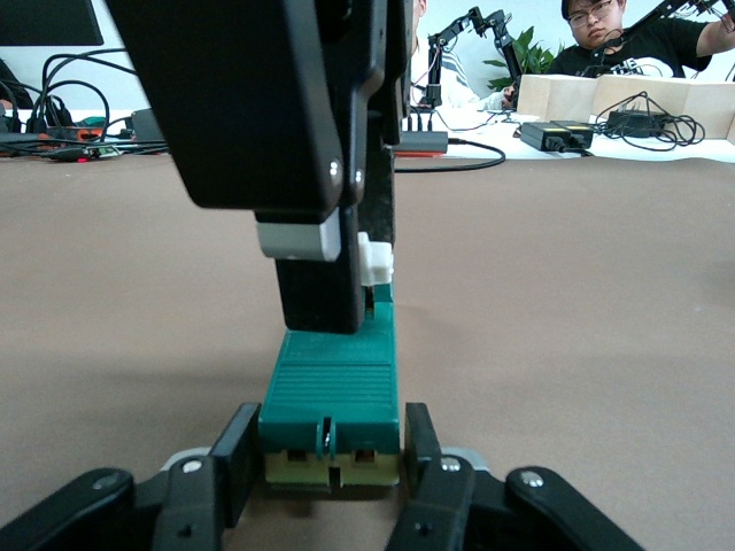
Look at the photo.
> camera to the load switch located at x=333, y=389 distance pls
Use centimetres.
14.5 cm
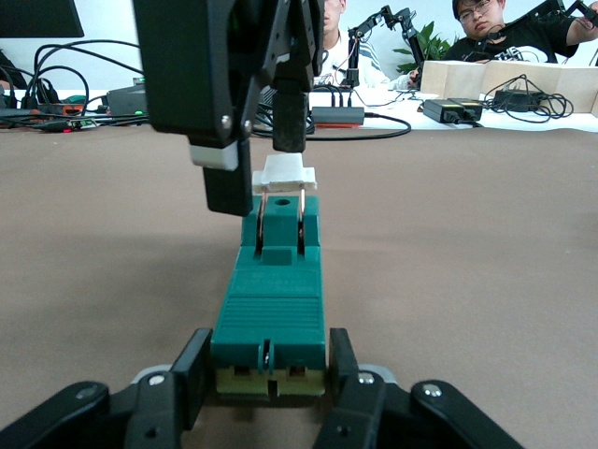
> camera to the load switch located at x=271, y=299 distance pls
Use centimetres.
15.4 cm
